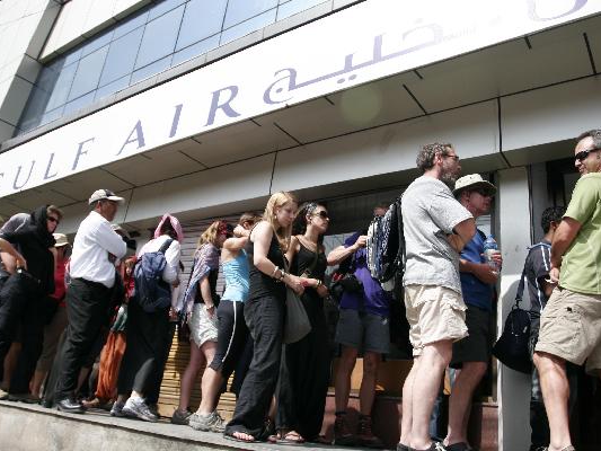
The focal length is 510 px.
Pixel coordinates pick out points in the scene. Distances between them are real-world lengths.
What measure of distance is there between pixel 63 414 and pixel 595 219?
3.70 metres

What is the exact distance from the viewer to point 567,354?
2.56 meters

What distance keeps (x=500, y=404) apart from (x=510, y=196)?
183 cm

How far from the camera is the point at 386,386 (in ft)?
15.1

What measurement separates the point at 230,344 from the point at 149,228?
4460 millimetres

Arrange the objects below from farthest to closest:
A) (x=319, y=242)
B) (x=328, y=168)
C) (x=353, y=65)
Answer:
(x=328, y=168) > (x=353, y=65) > (x=319, y=242)

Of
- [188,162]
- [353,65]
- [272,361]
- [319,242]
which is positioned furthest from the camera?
[188,162]

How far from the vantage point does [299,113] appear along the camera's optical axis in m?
5.37

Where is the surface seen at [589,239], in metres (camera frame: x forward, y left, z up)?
(2.71, -1.54, -0.07)

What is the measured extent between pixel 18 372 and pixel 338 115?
410cm

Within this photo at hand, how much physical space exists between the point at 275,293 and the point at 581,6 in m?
3.04

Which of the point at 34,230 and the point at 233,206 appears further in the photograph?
the point at 233,206

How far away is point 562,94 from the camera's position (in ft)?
14.5

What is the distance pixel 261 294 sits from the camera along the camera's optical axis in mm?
3341

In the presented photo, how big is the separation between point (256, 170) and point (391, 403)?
3333 millimetres

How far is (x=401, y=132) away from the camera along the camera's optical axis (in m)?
5.24

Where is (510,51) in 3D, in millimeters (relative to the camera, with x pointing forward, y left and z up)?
(4178, -1721, 1430)

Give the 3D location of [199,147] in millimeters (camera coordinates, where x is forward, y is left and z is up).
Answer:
(6317, 1270, 980)

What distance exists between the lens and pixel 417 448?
2.48 metres

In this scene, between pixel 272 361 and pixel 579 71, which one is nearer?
pixel 272 361

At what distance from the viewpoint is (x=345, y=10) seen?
518 centimetres

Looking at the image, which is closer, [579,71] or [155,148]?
[579,71]

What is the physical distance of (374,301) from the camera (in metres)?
3.93
